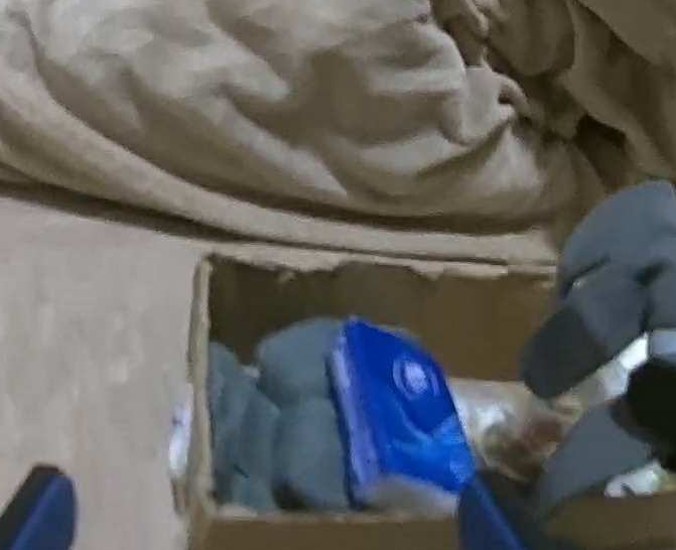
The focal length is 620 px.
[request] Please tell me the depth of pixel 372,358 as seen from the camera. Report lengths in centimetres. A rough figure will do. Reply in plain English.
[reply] Somewhere near 23 cm.
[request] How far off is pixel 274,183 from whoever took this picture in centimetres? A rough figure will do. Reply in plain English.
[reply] Looks like 39 cm.
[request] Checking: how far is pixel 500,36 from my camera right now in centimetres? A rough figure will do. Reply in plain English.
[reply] 41 cm.
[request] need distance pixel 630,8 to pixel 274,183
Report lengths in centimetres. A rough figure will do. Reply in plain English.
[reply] Looks like 26 cm.
